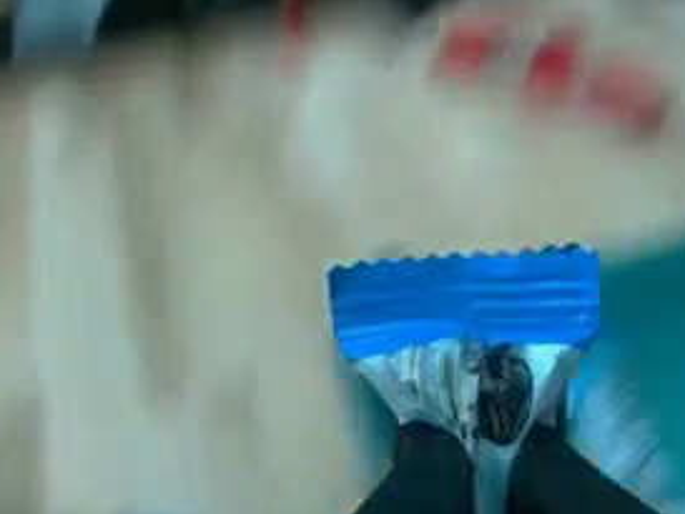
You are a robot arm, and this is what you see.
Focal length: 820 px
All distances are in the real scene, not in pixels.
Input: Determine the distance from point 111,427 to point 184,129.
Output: roughly 7.9 inches
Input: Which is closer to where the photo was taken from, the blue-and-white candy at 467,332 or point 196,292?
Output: the blue-and-white candy at 467,332
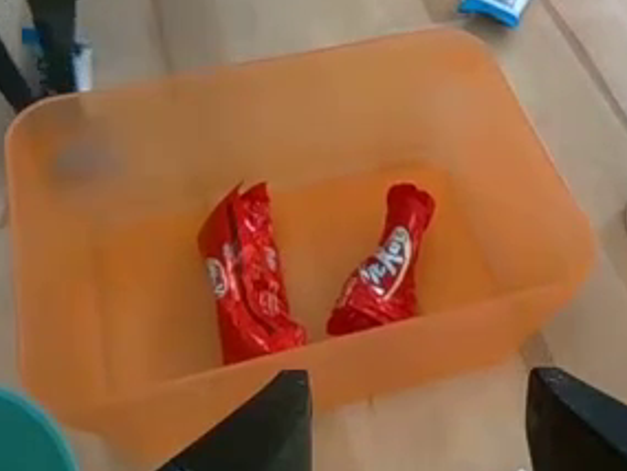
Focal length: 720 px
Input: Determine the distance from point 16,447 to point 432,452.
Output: roughly 5.5 inches
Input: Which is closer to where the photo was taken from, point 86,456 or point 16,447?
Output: point 16,447
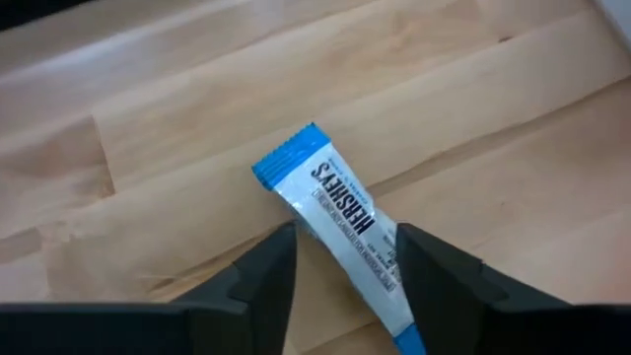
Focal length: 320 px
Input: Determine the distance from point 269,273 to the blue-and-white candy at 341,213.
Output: roughly 2.1 inches
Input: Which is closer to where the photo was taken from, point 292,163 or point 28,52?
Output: point 292,163
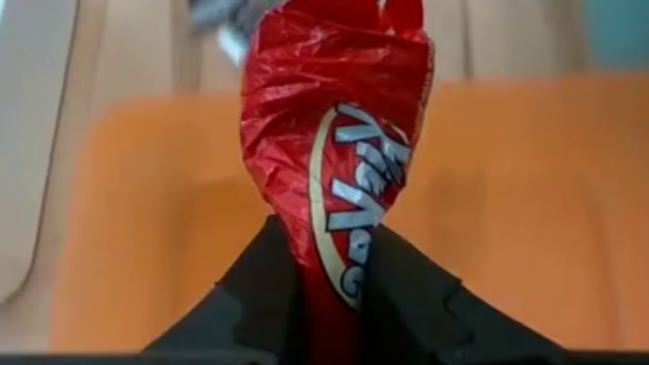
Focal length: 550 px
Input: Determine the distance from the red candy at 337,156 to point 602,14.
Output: roughly 6.3 inches
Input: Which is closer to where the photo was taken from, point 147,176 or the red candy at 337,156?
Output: the red candy at 337,156
